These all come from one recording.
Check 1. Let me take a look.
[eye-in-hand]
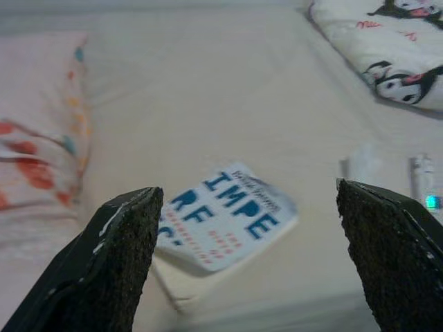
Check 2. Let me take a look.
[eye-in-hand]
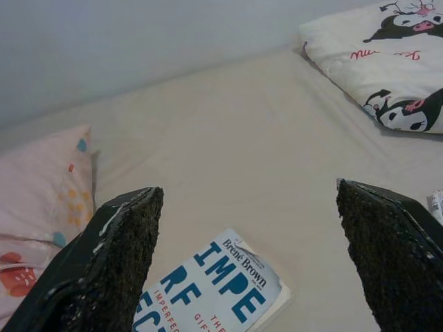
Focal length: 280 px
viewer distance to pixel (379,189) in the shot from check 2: 8.6 cm
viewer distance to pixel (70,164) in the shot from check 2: 52.8 cm
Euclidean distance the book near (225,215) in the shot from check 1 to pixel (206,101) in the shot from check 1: 27.4 cm
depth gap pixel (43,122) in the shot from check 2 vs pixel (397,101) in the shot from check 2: 39.4 cm
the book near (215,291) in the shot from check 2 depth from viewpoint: 38.3 cm
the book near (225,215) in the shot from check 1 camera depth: 40.1 cm
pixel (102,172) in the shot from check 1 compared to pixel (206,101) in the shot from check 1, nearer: pixel (102,172) in the shot from check 1
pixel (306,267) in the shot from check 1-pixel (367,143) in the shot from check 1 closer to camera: pixel (306,267) in the shot from check 1
